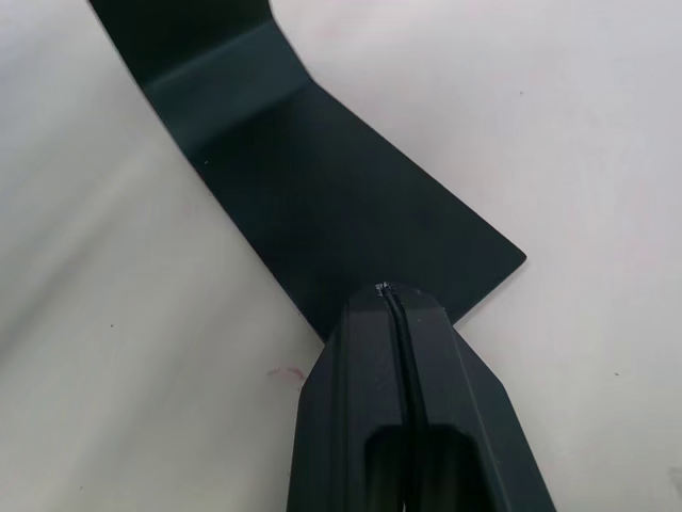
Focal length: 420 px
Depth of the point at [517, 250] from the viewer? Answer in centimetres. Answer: 10.7 centimetres
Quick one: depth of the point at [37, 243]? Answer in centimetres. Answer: 12.6 centimetres
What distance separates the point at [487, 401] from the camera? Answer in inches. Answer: 2.5 inches
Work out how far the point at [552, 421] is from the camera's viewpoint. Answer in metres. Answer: 0.088 metres
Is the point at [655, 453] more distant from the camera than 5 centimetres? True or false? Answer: true
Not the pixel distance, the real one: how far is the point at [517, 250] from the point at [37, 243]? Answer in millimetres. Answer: 137 millimetres
